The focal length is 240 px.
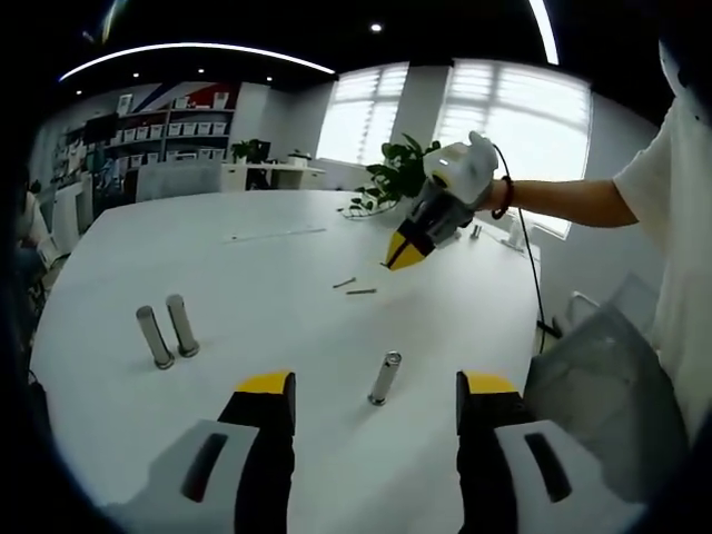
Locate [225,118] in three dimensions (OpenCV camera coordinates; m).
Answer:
(-3.002, -3.113, 3.323)

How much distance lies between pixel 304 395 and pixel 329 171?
3.947m

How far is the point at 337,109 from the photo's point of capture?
3397 mm

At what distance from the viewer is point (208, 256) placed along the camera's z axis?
36.3cm

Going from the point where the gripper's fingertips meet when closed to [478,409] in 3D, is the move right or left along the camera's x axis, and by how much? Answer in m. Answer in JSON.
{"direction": "right", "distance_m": 0.037}

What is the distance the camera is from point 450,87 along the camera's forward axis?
2083 mm

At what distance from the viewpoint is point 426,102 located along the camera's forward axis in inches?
90.91

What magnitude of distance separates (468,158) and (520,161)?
2.353 meters

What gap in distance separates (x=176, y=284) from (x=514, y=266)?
38.68 inches

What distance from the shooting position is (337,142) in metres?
3.518

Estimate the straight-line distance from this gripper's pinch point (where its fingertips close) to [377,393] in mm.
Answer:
95

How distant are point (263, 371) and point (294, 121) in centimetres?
548.8

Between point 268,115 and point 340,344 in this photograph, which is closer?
point 340,344

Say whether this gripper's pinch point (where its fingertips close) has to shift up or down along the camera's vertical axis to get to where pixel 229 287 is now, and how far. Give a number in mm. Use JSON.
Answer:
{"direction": "up", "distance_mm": 34}

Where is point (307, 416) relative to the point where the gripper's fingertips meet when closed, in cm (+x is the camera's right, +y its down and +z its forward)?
(-6.0, 6.8, 5.5)

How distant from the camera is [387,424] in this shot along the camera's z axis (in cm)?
18.0

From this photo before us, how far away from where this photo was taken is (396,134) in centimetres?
268.7

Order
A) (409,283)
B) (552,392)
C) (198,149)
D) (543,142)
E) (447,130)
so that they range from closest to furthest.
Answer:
(552,392) < (409,283) < (543,142) < (447,130) < (198,149)

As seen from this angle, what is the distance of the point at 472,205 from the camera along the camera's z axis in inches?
9.72

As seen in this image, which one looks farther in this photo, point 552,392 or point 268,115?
point 268,115

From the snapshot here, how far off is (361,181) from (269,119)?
3.108 meters

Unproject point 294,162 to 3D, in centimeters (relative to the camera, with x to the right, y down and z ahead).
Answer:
(-125.6, -173.6, 333.7)

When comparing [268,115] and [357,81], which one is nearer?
[357,81]

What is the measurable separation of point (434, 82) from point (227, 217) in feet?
9.695

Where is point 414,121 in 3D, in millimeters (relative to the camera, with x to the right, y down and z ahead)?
(521, -1868, 2481)

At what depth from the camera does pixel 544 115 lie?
4.914ft

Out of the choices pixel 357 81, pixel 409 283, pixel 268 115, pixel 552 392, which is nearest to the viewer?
pixel 552 392
